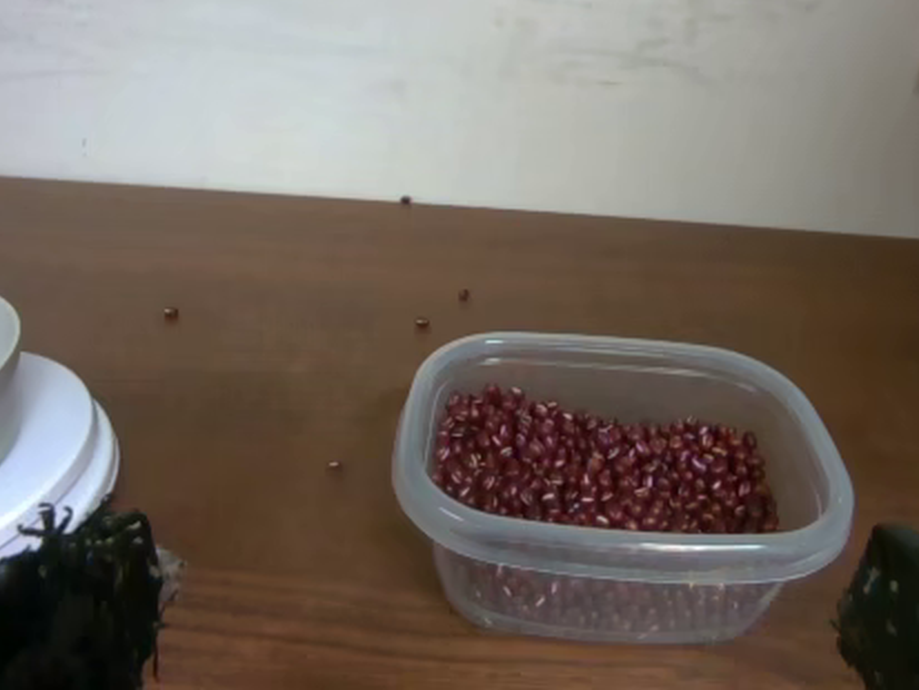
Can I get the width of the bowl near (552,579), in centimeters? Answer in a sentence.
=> My estimate is 15.6 cm.
